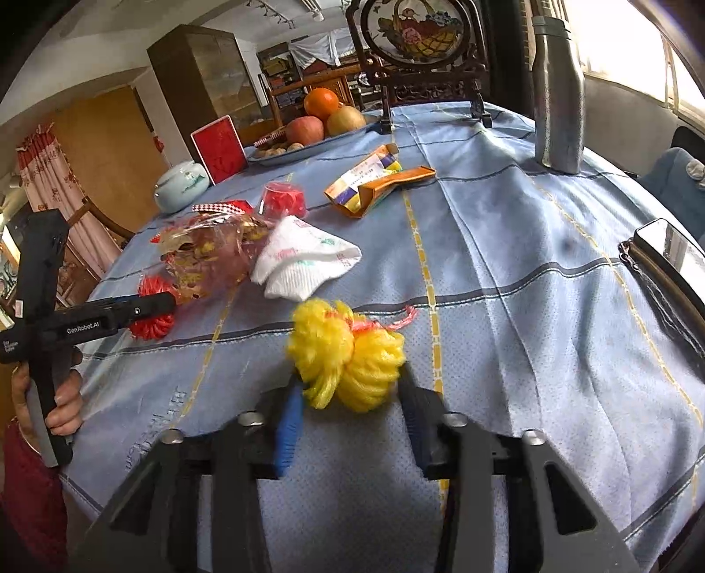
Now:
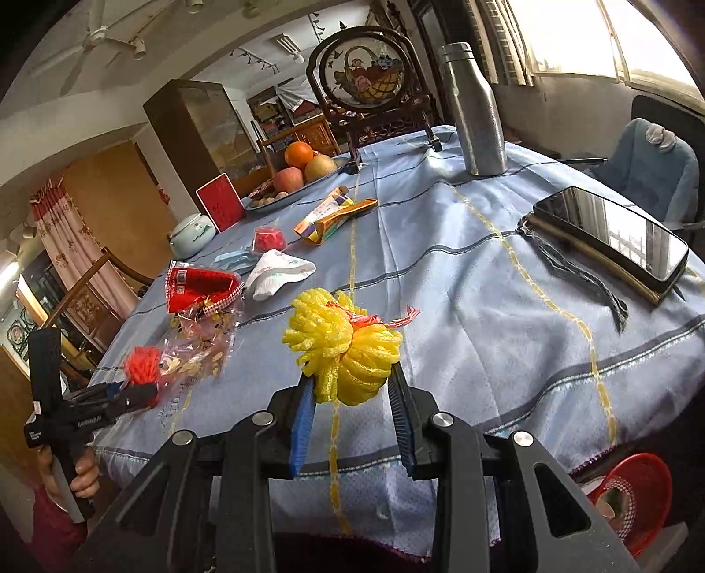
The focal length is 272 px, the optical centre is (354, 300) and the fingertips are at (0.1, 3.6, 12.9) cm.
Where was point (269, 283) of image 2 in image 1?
[296, 278]
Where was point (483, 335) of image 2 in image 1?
[620, 414]
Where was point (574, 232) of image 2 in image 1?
[676, 277]
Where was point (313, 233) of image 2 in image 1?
[352, 200]
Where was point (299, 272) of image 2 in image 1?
[336, 259]
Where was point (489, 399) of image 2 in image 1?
[627, 506]
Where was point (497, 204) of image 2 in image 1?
[589, 215]
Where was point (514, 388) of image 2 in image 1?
[646, 490]
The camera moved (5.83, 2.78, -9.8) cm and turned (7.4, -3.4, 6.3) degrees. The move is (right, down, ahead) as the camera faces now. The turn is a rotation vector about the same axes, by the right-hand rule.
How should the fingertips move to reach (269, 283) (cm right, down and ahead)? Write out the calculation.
Match in image 1: (296, 278)
Lens distortion: small
Without the rotation = (296, 278) rotated by (-7.4, 3.4, -6.3) degrees = (313, 319)
Disparity in x = 313 - 269 = 44 px
Pixels from centre = 313 - 354 = -41 px
Depth = (focal length * move right - pixels from centre * move ahead) / disparity = (272 * 5.83 - (-41) * (-9.8)) / 44 = (1585.76 - 401.8) / 44 = 1183.96 / 44 = 26.9 cm
Right of the camera ≈ -8.7 cm
Down from the camera ≈ -1.7 cm
From the fingertips = (right, down, depth) - fingertips = (-8.7, -1.7, 26.9) - (0.1, 3.6, 12.9) = (-8.8, -5.3, 14.0) cm
Between the fingers? no
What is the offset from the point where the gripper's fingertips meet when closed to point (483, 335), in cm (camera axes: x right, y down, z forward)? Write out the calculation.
Match in image 1: (620, 414)
Lens distortion: too large to triangulate
Depth by eye ≈ 15.6 cm
Right of the camera ≈ 8.1 cm
Down from the camera ≈ 2.2 cm
From the fingertips = (right, down, depth) - fingertips = (8.1, 2.2, 15.6) - (0.1, 3.6, 12.9) = (8.0, -1.4, 2.7) cm
Between the fingers? no
